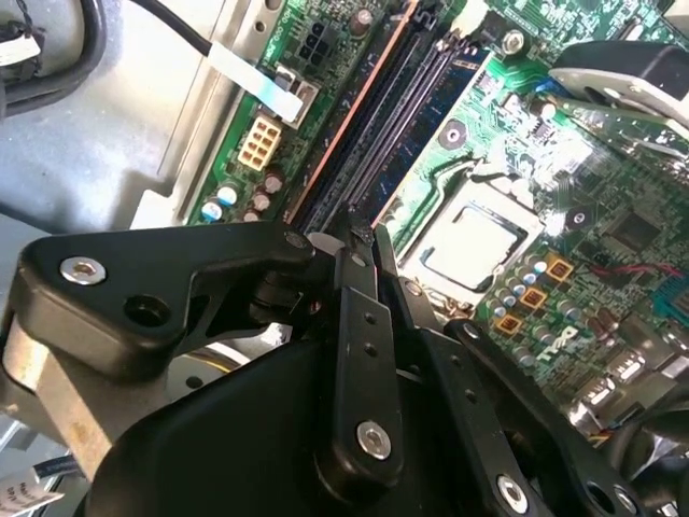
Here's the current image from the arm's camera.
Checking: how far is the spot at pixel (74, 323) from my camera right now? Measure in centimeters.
6 centimeters.
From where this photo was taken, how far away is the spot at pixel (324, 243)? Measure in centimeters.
13 centimeters.
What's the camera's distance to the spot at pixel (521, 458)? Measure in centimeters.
9 centimeters.
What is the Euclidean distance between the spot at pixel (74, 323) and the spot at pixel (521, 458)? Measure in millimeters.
90 millimeters.
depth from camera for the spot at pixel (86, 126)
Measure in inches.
7 inches.
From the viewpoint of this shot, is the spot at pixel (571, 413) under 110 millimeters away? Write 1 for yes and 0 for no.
0
